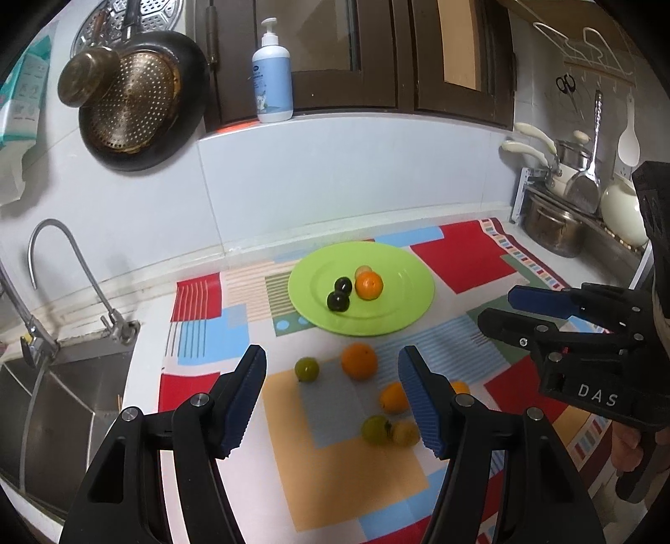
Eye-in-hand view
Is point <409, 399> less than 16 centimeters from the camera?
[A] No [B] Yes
[B]
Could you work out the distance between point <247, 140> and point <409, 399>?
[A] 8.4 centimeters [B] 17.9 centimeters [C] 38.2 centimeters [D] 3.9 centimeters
[C]
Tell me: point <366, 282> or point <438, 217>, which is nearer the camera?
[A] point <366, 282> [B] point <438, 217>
[A]
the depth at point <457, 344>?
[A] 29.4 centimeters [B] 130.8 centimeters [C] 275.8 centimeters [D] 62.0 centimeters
[A]
